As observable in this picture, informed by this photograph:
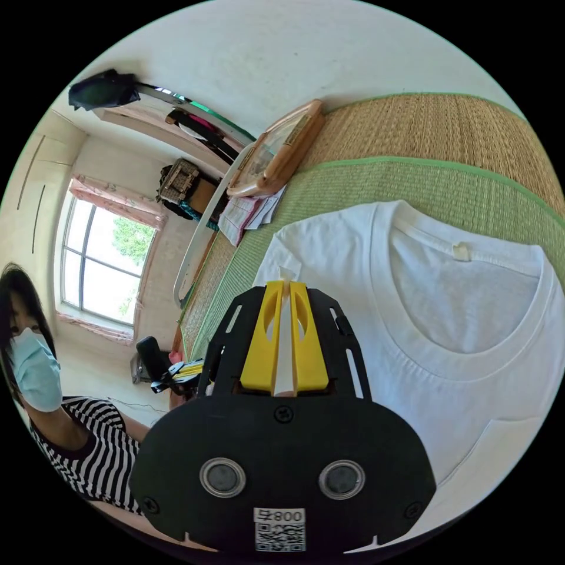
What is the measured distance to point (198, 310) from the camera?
71.3 cm

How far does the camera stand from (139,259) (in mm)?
2552

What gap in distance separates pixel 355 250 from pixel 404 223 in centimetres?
7.8

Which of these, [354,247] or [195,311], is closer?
[354,247]

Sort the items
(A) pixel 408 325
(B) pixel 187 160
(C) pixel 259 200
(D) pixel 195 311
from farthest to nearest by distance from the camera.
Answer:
(B) pixel 187 160 > (D) pixel 195 311 > (C) pixel 259 200 > (A) pixel 408 325

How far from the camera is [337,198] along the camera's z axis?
280 mm

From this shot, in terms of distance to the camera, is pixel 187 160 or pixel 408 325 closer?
pixel 408 325

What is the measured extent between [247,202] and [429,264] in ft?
2.067

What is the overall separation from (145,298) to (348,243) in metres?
4.054

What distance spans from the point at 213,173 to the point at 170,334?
370.3 centimetres

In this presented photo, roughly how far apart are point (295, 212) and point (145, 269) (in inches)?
141.97

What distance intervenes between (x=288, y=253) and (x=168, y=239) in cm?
328.3

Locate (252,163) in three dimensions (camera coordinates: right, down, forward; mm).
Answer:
(-138, -531, 585)

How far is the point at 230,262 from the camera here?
0.572 meters

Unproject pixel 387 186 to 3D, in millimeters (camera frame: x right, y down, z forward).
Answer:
(166, -164, 206)

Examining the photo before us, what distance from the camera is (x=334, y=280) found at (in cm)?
23.6

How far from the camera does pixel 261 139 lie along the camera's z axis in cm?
61.1

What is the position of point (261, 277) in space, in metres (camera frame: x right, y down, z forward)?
(-0.053, -0.023, 0.372)

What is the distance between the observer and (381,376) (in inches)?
6.01

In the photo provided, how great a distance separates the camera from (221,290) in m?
0.565

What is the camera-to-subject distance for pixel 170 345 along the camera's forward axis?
3.555 meters

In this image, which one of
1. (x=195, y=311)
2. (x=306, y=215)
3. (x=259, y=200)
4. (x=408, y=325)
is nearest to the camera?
(x=408, y=325)

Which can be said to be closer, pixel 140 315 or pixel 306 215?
pixel 306 215
